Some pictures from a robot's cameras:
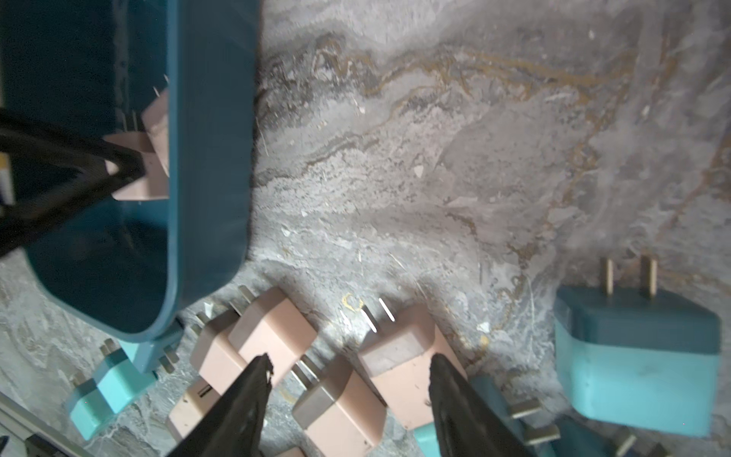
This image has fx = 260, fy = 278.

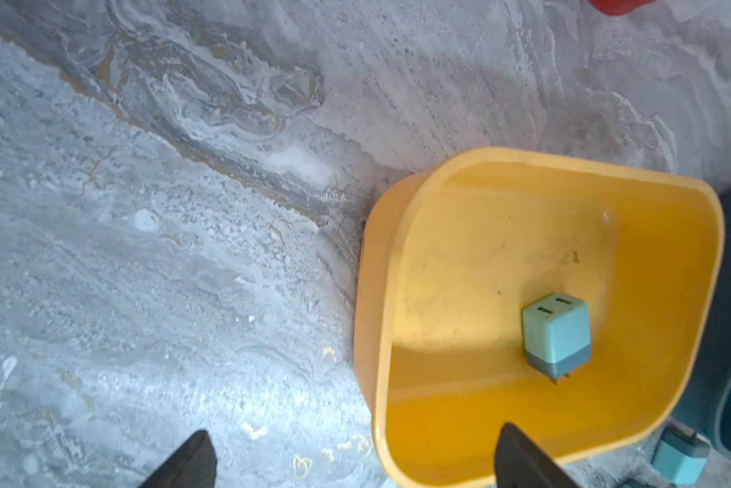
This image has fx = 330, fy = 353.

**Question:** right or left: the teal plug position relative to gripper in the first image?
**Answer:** right

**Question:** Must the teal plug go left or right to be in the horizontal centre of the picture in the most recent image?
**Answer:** left

